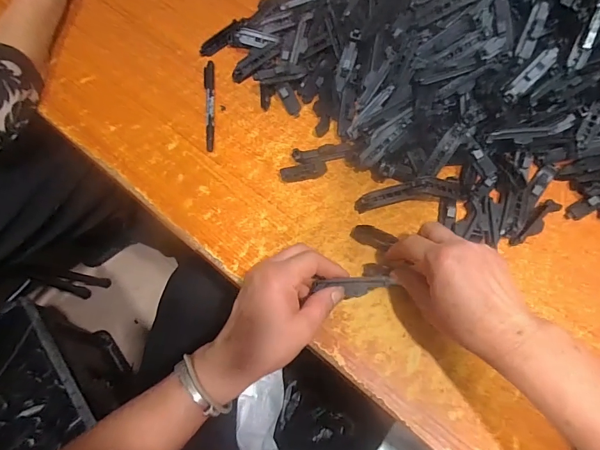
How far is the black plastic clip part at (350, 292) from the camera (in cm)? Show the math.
Edge pixels: (307, 294), (396, 283)
True size parallel to the image plane ≈ 8.2 cm
Apparent size = sqrt((396 - 307)^2 + (294 - 283)^2) = 90 px
Focal length ≈ 380 px
Distance from the camera = focal length * true size / apparent size = 380 * 8.2 / 90 = 34.6 cm
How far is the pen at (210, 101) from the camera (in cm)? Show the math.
Edge pixels: (208, 60), (211, 152)
True size parallel to the image plane ≈ 11.4 cm
Apparent size = sqrt((211 - 208)^2 + (152 - 60)^2) = 92 px
Distance from the camera = focal length * true size / apparent size = 380 * 11.4 / 92 = 47.1 cm
